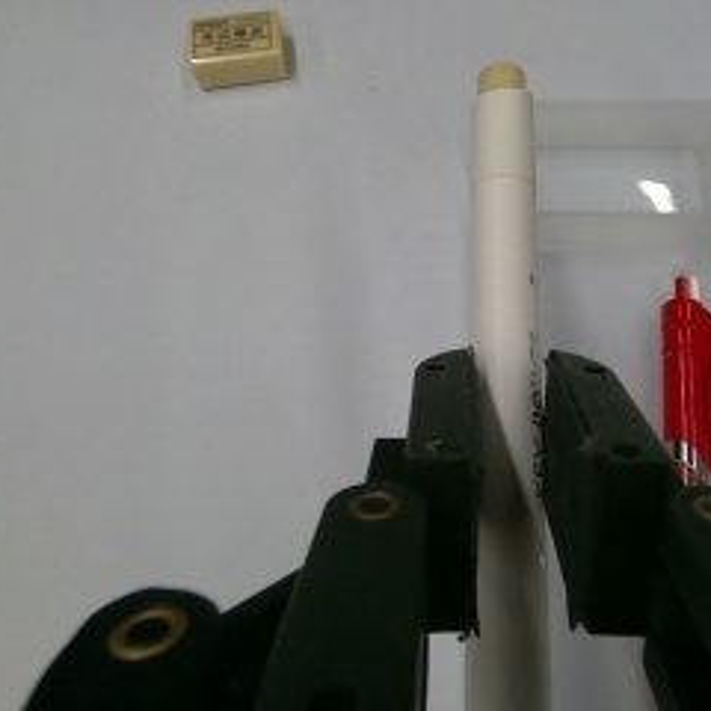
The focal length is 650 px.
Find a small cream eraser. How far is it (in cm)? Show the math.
Location: (238, 39)
Endpoints: (189, 55), (283, 44)
Span in the image = sqrt((283 - 189)^2 + (55 - 44)^2) = 95 px
Actual span: about 3.3 cm
Distance from the camera = focal length * actual span / span in the image = 650 * 3.3 / 95 = 22.6 cm
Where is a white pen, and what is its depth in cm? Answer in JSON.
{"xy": [508, 653], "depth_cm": 8.4}
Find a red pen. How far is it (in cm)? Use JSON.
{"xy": [691, 330], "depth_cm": 18.3}
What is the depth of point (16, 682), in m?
0.162
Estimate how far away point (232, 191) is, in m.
0.216
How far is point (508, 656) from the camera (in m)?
0.084
